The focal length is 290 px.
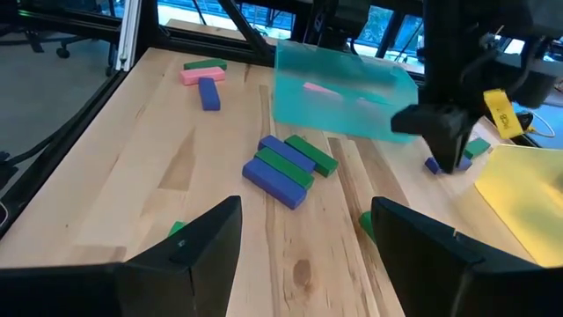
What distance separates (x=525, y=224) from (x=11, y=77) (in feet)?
8.091

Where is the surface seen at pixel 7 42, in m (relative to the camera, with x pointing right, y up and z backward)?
(-1.970, 0.817, -2.004)

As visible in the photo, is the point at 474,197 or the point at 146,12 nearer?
the point at 474,197

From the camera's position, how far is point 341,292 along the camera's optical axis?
0.254 metres

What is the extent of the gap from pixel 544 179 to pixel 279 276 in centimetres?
47.5

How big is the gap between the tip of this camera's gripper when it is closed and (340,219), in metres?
0.222

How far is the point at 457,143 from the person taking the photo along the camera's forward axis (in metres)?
0.308

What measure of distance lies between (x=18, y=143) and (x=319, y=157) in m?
1.643

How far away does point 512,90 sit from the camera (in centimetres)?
25.8

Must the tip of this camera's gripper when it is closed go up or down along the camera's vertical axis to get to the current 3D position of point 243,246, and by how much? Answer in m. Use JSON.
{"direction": "down", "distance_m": 0.064}

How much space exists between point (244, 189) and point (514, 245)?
1.098ft

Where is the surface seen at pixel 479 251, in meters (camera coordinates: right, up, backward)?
(0.045, -0.022, -0.066)

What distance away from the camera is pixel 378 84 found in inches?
22.79

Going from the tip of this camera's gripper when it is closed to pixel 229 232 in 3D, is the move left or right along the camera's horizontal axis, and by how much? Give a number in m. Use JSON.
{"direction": "left", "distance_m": 0.028}

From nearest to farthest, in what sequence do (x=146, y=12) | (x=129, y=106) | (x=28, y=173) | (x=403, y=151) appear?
(x=28, y=173) → (x=129, y=106) → (x=403, y=151) → (x=146, y=12)

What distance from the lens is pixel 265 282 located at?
0.810ft

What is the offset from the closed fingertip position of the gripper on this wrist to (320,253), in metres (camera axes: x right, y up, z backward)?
(0.023, -0.074, -0.172)

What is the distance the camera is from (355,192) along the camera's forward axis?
0.358 m

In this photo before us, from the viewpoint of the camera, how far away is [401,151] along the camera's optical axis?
451 mm

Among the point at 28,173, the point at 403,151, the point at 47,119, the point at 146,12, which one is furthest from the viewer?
the point at 47,119

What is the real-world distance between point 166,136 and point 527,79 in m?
0.383

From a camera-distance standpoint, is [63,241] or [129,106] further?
[129,106]

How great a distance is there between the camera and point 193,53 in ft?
1.827

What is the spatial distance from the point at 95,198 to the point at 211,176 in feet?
0.373

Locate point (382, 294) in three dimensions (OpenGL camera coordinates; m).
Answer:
(0.087, -0.124, -0.261)

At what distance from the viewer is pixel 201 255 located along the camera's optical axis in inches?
2.51

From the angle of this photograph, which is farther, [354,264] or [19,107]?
[19,107]
